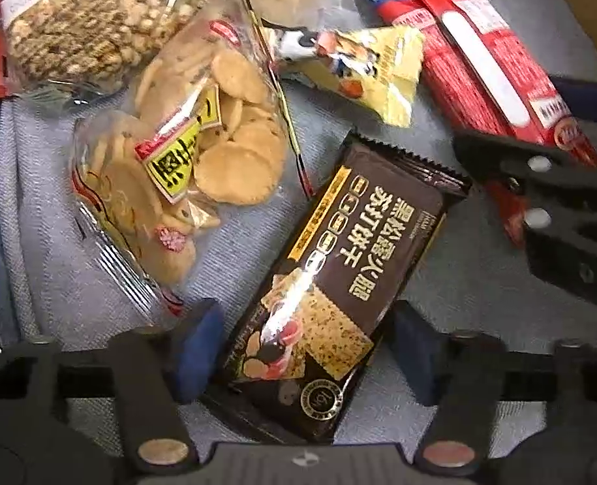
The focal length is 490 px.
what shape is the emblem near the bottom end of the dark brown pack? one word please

round

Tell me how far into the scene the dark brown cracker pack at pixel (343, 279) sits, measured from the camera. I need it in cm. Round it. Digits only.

16

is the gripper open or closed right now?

it's open

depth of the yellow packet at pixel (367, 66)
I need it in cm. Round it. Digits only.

17

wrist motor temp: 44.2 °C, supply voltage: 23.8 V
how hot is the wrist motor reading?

the wrist motor is at 44.2 °c.

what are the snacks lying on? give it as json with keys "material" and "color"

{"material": "fabric", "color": "grayish blue"}

